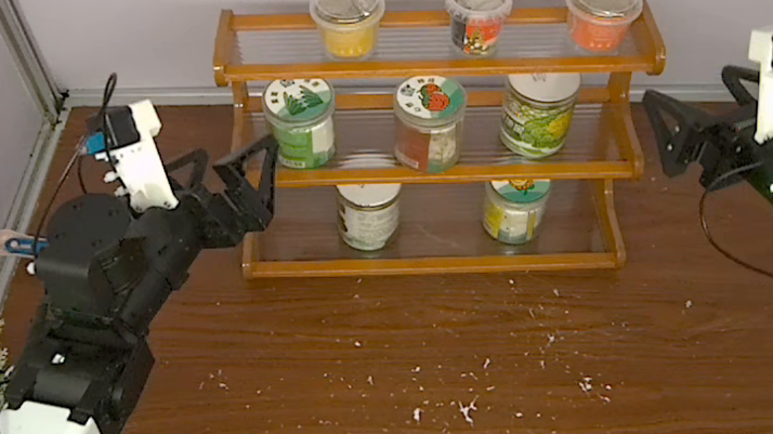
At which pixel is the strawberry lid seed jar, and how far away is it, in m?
(430, 108), 0.887 m
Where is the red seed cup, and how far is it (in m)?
(477, 4), 0.841 m
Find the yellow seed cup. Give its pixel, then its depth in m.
(346, 10), 0.837 m
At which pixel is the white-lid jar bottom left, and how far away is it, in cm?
(368, 211), 97.7 cm
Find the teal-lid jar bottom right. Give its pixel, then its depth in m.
(513, 212), 1.000 m
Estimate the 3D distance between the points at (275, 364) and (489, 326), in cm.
27.0
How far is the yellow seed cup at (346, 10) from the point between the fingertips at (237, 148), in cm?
20.8
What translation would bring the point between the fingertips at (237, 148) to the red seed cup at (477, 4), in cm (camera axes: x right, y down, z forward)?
23.8, -15.7, 10.9
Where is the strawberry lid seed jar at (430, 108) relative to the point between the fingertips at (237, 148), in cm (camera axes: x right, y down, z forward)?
19.0, -4.9, 15.5
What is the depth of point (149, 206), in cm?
66.8
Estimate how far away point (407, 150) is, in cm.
93.3
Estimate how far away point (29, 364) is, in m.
0.555
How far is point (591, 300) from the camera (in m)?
1.009
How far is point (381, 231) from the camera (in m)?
1.005
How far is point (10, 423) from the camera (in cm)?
51.8
